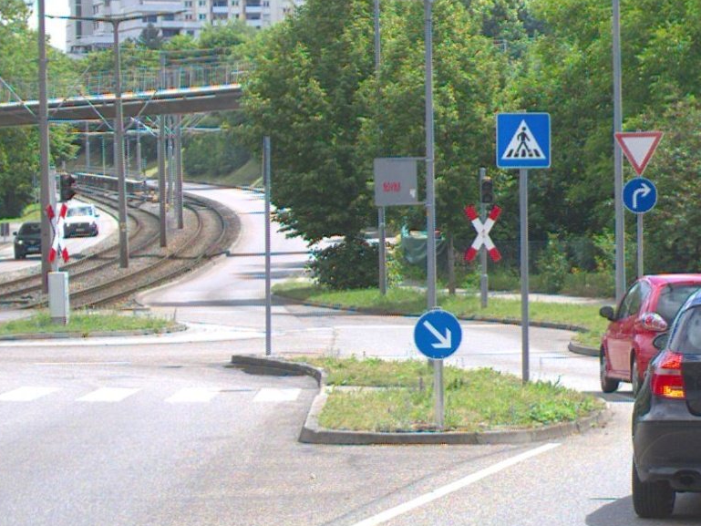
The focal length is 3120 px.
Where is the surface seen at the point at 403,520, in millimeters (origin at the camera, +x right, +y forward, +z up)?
(313, 18374, -1502)

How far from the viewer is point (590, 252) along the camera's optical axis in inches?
3039

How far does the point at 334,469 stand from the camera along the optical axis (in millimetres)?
22990

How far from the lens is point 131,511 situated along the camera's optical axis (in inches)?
758

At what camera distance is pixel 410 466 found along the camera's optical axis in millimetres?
23672

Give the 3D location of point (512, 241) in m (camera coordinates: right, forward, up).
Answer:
(3.66, 70.32, 0.49)

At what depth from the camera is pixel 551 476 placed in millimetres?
22379

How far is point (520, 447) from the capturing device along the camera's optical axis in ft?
84.5

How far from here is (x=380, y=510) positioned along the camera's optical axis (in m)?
19.2

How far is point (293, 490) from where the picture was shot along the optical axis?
21.0 meters

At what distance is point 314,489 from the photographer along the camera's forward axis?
21037 mm
